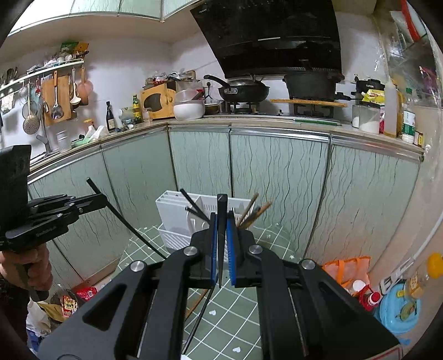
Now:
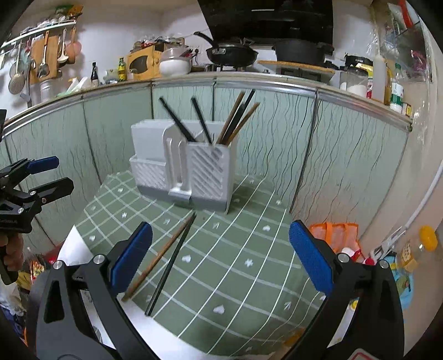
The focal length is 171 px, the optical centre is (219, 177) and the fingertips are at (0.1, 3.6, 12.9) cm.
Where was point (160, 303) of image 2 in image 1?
[192, 345]
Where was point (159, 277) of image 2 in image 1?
[191, 326]
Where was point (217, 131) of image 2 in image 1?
[236, 207]
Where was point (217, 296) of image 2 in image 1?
[236, 340]
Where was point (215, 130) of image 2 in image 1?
[235, 205]
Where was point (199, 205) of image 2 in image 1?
[222, 267]
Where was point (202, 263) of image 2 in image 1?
[225, 316]
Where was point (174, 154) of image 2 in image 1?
[198, 229]
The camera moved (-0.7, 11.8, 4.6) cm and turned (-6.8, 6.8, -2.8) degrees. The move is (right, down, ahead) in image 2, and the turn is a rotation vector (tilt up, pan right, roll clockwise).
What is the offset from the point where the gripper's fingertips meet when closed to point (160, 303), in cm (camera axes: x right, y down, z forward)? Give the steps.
Same point in image 1: (192, 345)
Lens distortion: too large to triangulate
Depth ≈ 19.5 cm
Right of the camera ≈ -9.1 cm
Down from the camera ≈ 19.3 cm
Offset = (right, down, depth) - fingertips = (-9.1, 19.3, 19.5) - (0.1, 3.6, 12.9) = (-9.2, 15.7, 6.6) cm
Between the fingers? no
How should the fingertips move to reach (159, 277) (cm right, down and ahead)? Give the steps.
Same point in image 1: (191, 326)
Lens distortion: too large to triangulate
Depth ≈ 23.6 cm
Right of the camera ≈ -10.0 cm
Down from the camera ≈ 16.6 cm
Offset = (right, down, depth) - fingertips = (-10.0, 16.6, 23.6) - (0.1, 3.6, 12.9) = (-10.1, 13.0, 10.7) cm
Between the fingers? no
